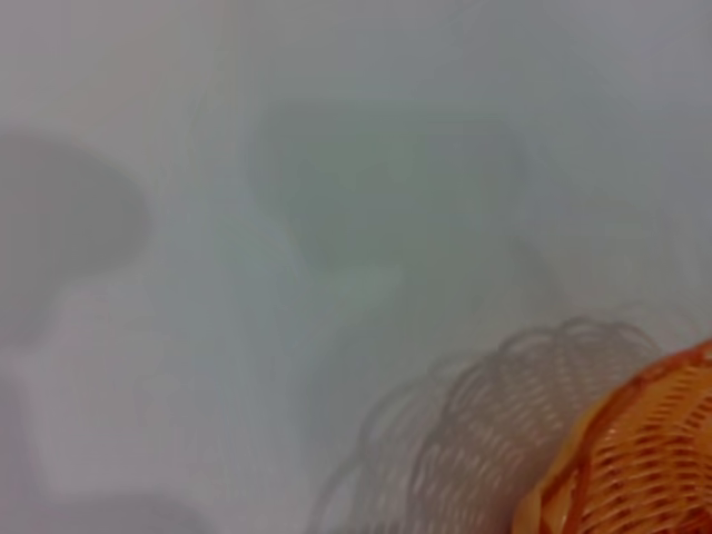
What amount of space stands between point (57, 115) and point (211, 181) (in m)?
0.043

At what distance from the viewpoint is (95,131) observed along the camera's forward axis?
17.9cm

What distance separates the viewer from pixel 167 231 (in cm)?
18.4

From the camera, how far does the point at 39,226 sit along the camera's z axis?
16.6 cm

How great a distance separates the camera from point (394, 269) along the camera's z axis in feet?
0.738

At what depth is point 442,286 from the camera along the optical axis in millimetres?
235

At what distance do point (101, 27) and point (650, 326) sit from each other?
24.5cm

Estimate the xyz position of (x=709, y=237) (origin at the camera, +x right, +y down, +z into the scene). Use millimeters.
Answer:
(180, -16, 342)

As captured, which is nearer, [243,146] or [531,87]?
[243,146]

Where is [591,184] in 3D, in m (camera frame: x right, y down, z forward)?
(0.106, -0.037, 0.297)

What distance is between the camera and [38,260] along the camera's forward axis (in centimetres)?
16.4

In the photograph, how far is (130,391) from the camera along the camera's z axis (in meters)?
0.169

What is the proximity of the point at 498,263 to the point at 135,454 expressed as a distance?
0.147 m

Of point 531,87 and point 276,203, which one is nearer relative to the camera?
point 276,203

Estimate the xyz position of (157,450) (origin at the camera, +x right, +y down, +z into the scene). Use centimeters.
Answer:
(-4.7, 4.5, 16.9)

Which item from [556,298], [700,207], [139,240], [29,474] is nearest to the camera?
[29,474]

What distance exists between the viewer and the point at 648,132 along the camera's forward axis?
1.091ft

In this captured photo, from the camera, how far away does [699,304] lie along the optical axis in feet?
1.059

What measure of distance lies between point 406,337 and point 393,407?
2.4cm

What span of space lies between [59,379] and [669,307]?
0.259 meters

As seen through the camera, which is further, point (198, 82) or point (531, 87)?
point (531, 87)

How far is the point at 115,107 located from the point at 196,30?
3.8cm

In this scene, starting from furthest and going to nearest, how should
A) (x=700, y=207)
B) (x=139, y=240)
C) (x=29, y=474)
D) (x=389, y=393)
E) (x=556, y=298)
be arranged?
1. (x=700, y=207)
2. (x=556, y=298)
3. (x=389, y=393)
4. (x=139, y=240)
5. (x=29, y=474)
